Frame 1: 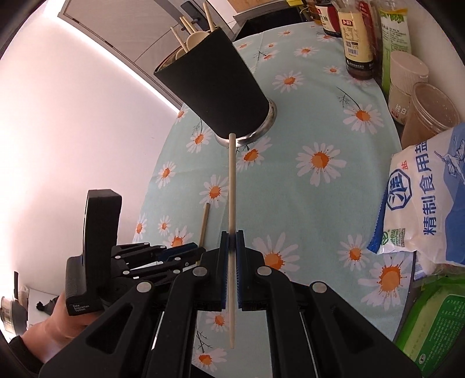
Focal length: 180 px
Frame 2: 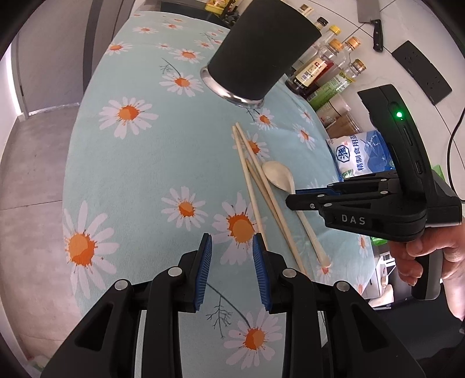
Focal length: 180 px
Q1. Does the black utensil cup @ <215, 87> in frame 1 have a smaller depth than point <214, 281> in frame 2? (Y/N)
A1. N

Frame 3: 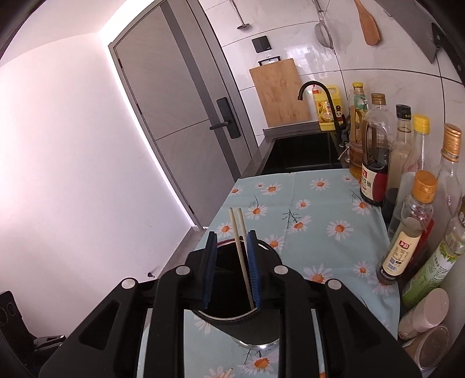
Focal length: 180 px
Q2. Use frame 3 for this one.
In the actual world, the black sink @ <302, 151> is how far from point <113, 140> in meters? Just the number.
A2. 1.376

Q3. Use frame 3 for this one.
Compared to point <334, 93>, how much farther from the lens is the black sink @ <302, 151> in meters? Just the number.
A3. 0.229

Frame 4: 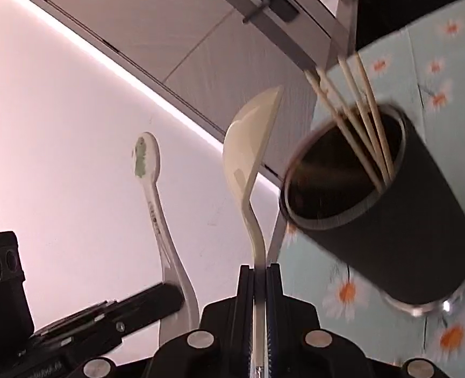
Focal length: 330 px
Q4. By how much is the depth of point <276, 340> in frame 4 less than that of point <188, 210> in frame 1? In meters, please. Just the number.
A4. 0.202

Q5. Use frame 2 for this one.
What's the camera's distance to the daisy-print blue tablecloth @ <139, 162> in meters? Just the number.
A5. 0.136

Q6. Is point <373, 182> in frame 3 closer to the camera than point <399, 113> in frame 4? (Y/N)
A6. N

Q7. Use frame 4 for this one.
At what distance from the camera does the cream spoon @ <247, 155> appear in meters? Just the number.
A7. 0.118

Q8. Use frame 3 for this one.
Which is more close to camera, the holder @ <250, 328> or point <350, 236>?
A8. holder @ <250, 328>

